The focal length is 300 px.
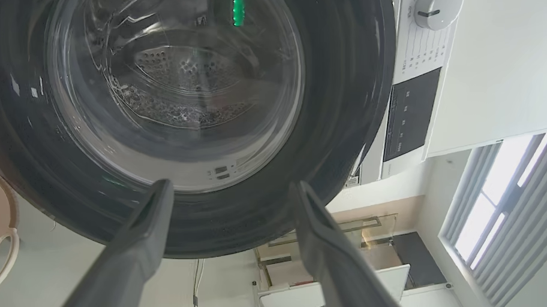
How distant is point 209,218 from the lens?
1.281 ft

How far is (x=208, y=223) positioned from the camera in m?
0.39

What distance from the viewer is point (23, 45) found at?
265mm

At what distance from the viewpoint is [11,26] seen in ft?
0.83

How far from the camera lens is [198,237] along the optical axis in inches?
15.41

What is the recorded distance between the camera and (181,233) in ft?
1.27
